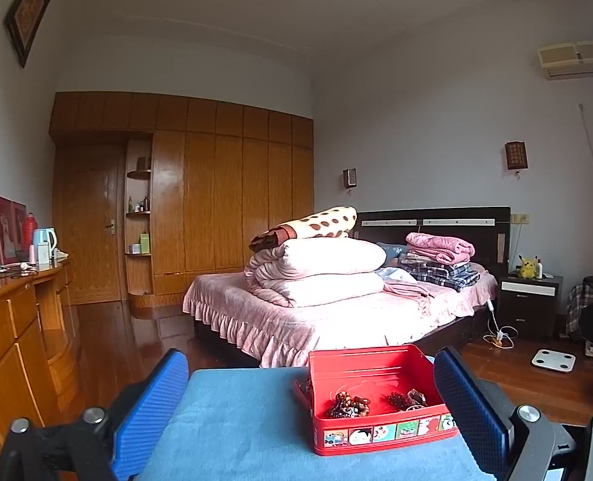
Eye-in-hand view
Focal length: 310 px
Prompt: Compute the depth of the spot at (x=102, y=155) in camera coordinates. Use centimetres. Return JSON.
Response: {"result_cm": 324}

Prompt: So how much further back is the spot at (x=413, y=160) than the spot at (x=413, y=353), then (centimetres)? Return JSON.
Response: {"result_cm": 245}

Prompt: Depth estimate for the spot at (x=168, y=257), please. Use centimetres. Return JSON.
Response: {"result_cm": 330}

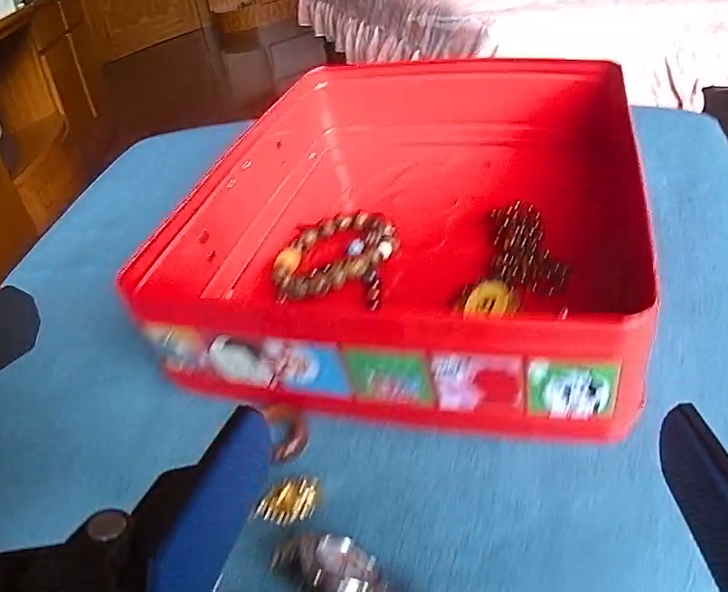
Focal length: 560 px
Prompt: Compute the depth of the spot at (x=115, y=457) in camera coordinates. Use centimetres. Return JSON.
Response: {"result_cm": 25}

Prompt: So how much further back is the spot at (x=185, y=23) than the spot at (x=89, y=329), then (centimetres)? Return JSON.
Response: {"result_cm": 309}

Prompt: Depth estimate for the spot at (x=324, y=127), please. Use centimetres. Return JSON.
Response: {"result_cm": 41}

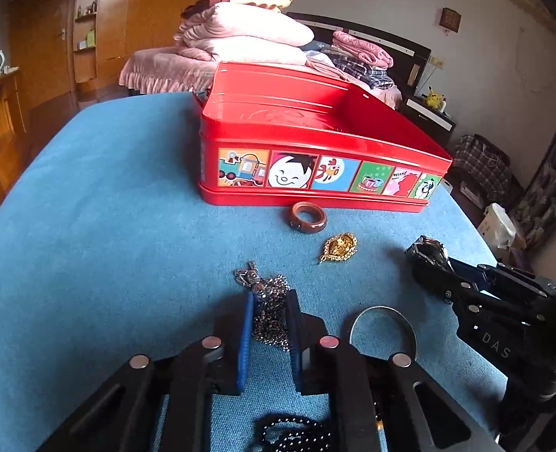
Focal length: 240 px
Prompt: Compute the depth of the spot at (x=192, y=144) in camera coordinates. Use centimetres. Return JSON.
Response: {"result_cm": 23}

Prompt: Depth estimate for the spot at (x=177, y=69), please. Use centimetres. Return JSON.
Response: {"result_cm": 94}

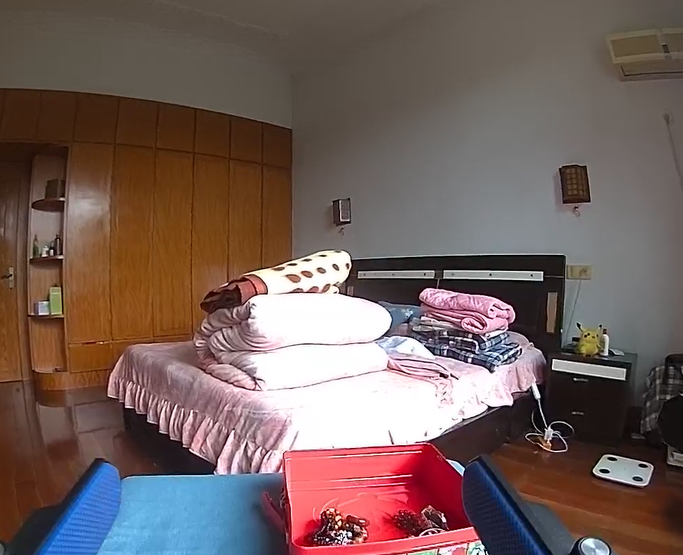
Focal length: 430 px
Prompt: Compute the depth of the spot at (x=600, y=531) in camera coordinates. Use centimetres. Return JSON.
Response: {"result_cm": 110}

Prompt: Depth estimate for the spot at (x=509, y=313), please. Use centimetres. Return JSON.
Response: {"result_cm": 200}

